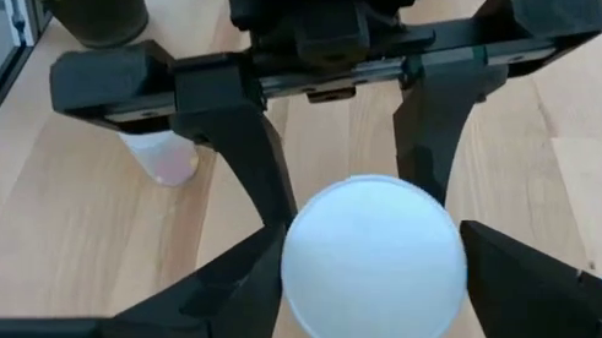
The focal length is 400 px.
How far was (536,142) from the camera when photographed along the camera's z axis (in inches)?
10.32

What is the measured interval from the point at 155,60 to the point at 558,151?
0.257 metres

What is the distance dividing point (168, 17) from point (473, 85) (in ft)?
1.051

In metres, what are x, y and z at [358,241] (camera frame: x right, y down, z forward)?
(0.014, 0.018, 0.096)

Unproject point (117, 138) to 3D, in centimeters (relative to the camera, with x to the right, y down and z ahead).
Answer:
(-13.4, -2.2, 30.2)

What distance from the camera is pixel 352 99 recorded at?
0.299m

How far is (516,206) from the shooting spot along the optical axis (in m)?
0.240

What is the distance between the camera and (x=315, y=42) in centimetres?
12.2

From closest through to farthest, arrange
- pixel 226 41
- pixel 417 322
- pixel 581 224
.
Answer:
1. pixel 417 322
2. pixel 581 224
3. pixel 226 41

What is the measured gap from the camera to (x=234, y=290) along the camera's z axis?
0.069 metres

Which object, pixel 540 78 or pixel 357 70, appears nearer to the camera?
pixel 357 70

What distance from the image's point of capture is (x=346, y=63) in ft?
0.459

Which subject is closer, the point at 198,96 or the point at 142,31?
the point at 198,96

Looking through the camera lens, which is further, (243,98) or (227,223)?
(227,223)

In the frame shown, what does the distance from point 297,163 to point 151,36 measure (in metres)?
0.192

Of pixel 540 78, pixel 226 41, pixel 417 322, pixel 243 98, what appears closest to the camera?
pixel 417 322

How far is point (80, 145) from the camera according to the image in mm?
303

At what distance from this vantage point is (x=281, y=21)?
0.429 feet

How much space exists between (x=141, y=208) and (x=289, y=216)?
0.163 meters

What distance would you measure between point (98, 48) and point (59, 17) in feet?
0.116

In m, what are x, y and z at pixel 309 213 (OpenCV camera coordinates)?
(0.002, 0.011, 0.099)

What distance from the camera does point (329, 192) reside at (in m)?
0.100
